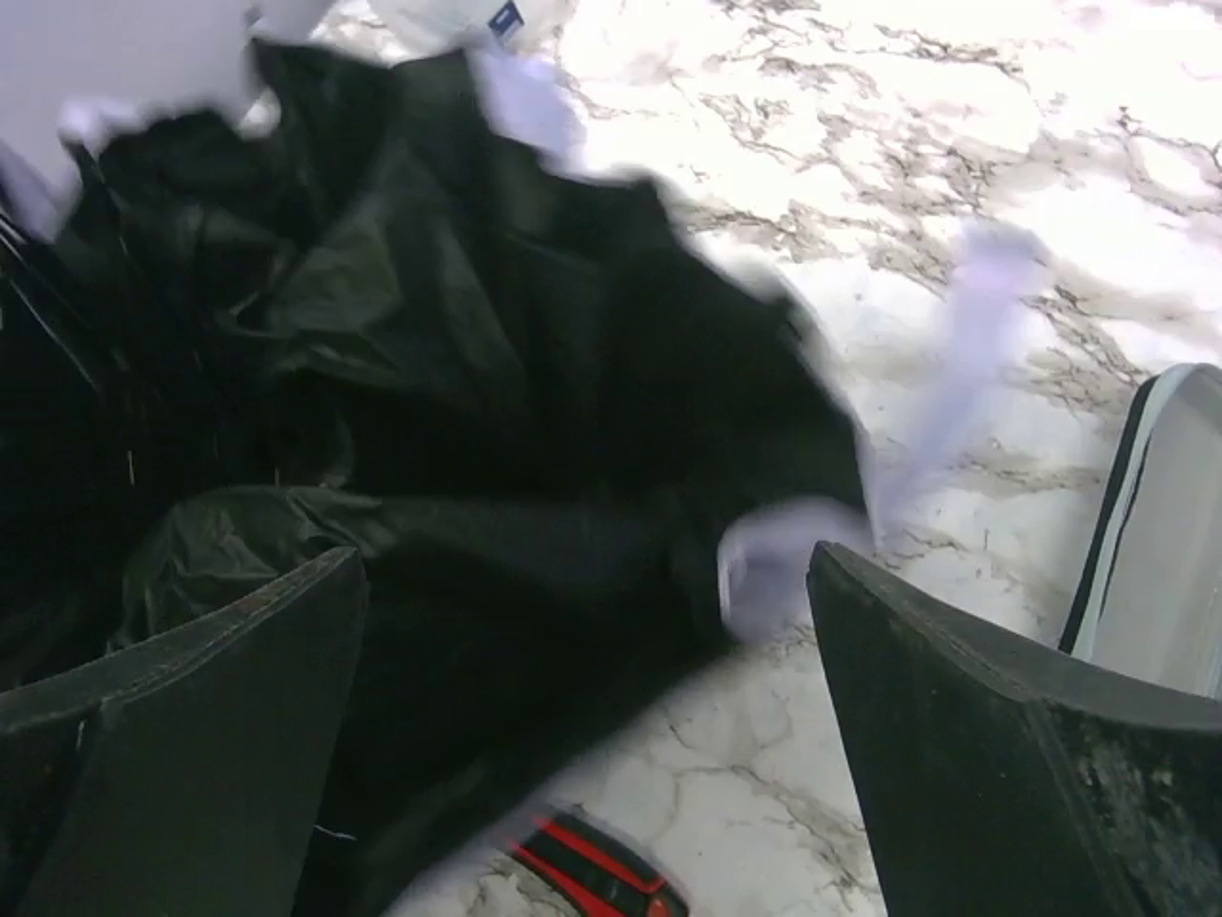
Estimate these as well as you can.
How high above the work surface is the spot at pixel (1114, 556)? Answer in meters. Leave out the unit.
0.051
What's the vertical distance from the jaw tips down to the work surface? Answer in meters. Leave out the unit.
0.275
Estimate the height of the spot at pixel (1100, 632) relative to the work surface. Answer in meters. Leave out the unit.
0.050
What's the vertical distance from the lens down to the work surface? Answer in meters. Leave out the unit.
0.413
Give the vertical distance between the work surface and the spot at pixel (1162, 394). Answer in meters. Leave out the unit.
0.054
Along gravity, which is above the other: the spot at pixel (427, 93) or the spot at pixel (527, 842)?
spot at pixel (427, 93)
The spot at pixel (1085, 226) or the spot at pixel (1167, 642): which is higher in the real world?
spot at pixel (1167, 642)
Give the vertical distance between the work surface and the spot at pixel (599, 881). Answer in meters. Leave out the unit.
0.020
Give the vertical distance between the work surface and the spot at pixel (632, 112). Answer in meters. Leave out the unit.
0.000
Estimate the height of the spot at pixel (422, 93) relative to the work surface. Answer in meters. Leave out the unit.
0.257
